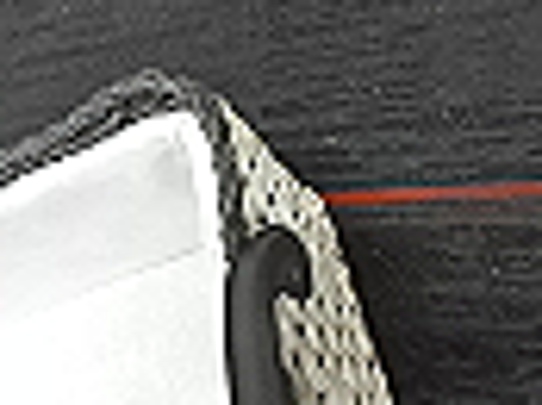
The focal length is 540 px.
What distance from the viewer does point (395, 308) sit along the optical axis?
1.074ft

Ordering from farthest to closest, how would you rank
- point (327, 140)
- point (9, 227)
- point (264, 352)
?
1. point (327, 140)
2. point (9, 227)
3. point (264, 352)

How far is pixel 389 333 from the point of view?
1.065 ft

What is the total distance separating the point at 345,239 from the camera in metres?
0.35

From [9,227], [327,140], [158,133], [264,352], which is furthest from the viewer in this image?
[327,140]

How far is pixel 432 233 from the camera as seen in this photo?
331 millimetres

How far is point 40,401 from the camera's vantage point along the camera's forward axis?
1.227 feet

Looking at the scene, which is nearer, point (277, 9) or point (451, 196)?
point (451, 196)

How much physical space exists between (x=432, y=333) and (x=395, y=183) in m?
0.09

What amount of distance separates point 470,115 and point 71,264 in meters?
0.26

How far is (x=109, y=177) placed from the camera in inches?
9.22

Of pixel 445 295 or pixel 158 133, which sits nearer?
pixel 158 133

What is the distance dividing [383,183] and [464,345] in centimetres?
10.4

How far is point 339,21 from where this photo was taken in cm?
39.3

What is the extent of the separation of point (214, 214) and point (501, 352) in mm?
195

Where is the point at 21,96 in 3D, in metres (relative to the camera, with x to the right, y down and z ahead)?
(-0.239, -0.102, 0.498)

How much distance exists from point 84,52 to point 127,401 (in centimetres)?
30.9

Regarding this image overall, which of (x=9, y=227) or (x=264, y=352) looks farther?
(x=9, y=227)

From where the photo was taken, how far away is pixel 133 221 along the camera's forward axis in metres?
0.29

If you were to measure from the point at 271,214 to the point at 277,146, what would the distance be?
159mm

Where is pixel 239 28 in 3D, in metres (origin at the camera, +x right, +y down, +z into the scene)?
(-0.025, -0.137, 0.424)

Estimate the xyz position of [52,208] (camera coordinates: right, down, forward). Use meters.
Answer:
(-0.103, 0.003, 0.248)

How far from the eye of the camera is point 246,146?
0.751ft
